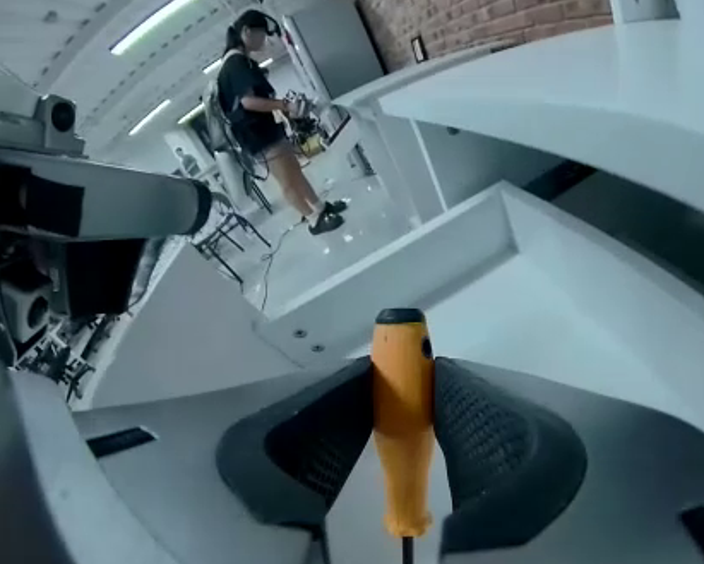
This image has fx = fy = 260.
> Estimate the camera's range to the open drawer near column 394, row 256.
~238 mm
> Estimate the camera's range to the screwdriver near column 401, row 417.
~108 mm
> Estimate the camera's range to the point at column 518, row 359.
~182 mm
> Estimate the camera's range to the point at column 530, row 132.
~57 mm
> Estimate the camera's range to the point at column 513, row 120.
~62 mm
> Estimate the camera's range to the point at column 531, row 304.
~202 mm
